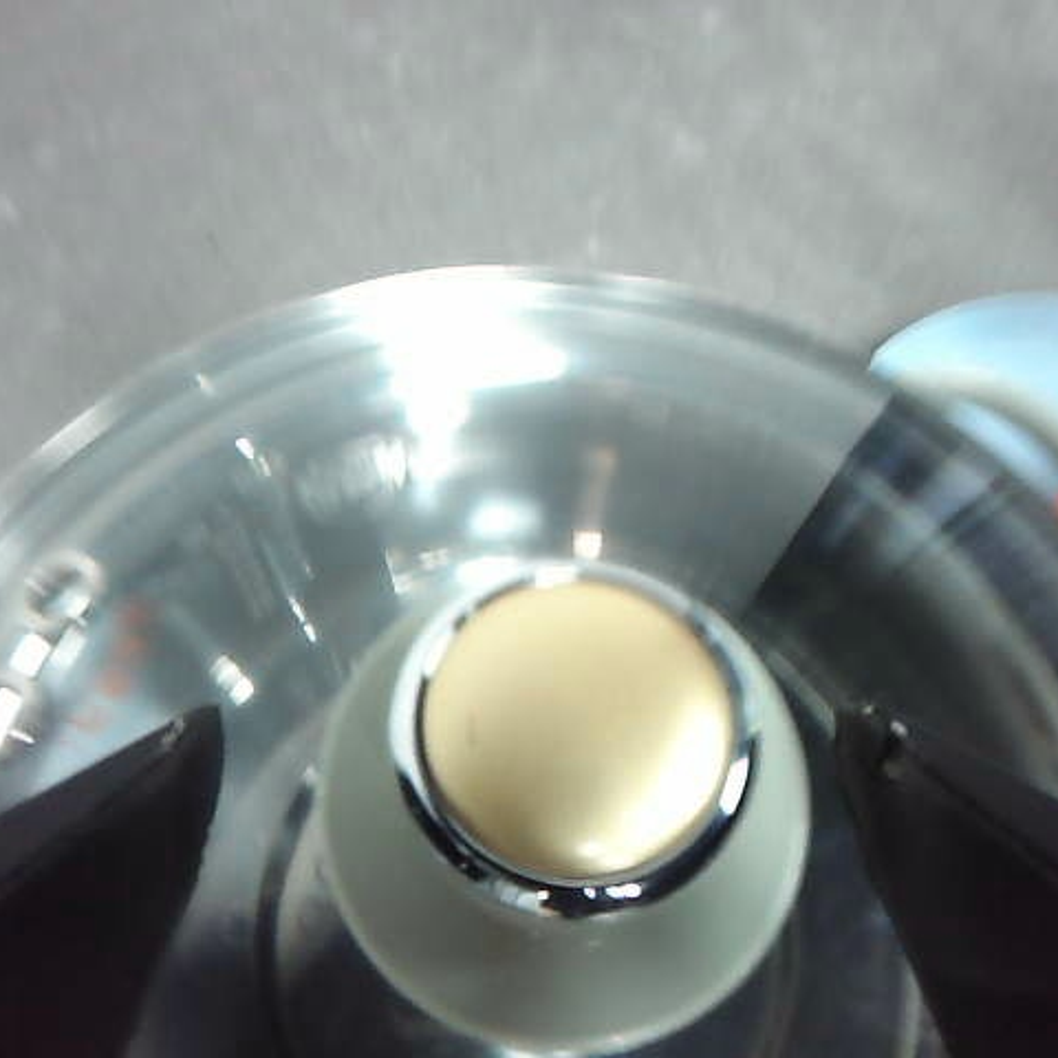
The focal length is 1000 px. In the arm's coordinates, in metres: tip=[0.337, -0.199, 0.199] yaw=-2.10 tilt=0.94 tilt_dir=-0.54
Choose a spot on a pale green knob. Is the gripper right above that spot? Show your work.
Pale green knob: pixel (578, 748)
Going straight down, the gripper lands at: (533, 732)
Gap right in the image ≈ 0.005 m
Gap up in the image ≈ -0.005 m
Image right, in the arm's axes = (cos(yaw), sin(yaw)) = (cos(-2.10), sin(-2.10)) = (-0.505, -0.863)
Image up, in the arm's axes = (-sin(yaw), cos(yaw)) = (0.863, -0.505)
Move = gap right × image right + gap up × image up = 0.005 × (-0.505, -0.863) + (-0.005) × (0.863, -0.505) = (-0.007, -0.002) m
Goal = tip + move = (0.337, -0.199) + (-0.007, -0.002) = (0.330, -0.201) m
Length of the move = √((-0.007)² + (-0.002)²) = 0.007 m
Lined up (within 0.02 m)? 0.007 < 0.02, so yes
